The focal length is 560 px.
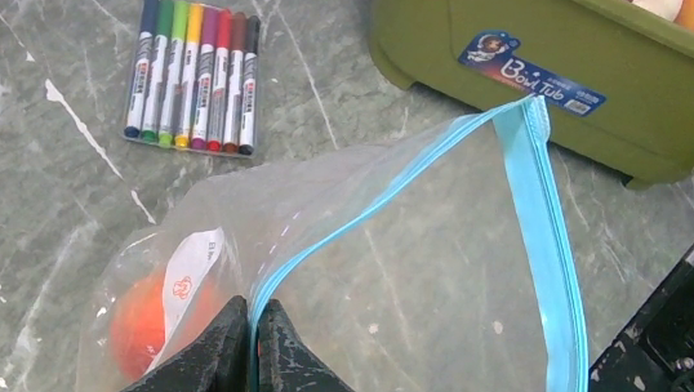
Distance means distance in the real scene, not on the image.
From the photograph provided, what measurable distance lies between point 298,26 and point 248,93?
10.9cm

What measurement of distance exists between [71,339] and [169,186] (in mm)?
130

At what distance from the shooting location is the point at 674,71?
17.22 inches

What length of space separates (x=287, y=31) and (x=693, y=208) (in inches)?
17.27

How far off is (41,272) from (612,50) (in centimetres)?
42.6

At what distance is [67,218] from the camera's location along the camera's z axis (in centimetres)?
35.9

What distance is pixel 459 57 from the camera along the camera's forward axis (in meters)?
0.474

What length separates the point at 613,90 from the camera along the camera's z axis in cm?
46.6

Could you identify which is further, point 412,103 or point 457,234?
point 412,103

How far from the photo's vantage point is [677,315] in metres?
0.507

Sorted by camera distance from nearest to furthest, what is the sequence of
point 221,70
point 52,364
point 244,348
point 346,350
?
point 244,348 → point 52,364 → point 346,350 → point 221,70

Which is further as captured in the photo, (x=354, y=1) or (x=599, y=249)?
(x=354, y=1)

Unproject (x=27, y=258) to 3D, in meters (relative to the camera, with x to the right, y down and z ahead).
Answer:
(-0.208, 0.040, 0.337)

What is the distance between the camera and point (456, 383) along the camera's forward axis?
0.410 m

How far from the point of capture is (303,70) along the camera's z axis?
19.68 inches

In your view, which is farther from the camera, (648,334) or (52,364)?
(648,334)

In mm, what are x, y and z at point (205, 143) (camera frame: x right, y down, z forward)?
(-107, -39, 415)

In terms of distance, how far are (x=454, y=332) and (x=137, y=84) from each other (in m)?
0.306

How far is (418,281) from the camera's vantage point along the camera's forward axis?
0.440 m

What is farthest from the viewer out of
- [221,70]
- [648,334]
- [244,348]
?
[648,334]

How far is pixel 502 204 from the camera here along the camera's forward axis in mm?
510

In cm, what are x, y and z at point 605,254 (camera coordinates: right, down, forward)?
(22.9, 5.4, 52.6)

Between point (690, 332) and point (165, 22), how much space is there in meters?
0.511
